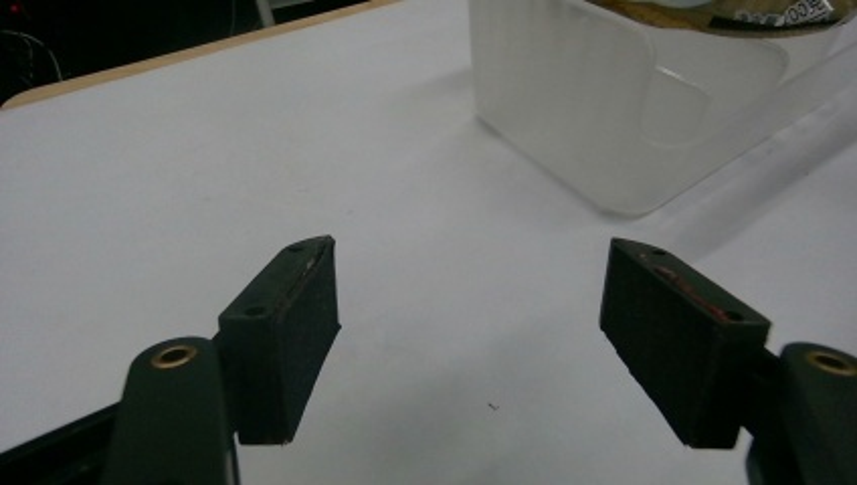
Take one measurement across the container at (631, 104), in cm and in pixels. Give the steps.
True size ≈ 18.8 cm
Edge pixels: (476, 97), (793, 121)
Apparent size = sqrt((793 - 476)^2 + (121 - 97)^2) = 318 px
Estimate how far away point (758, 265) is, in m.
0.20
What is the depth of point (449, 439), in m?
0.15
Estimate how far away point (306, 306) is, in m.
0.08
